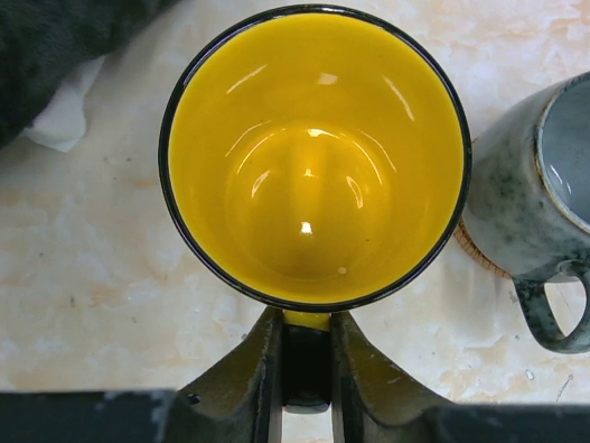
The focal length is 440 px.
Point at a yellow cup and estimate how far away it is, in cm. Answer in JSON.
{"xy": [315, 141], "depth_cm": 17.2}
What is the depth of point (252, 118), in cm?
15.8
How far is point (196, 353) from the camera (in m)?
0.25
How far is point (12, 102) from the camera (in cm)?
19.3
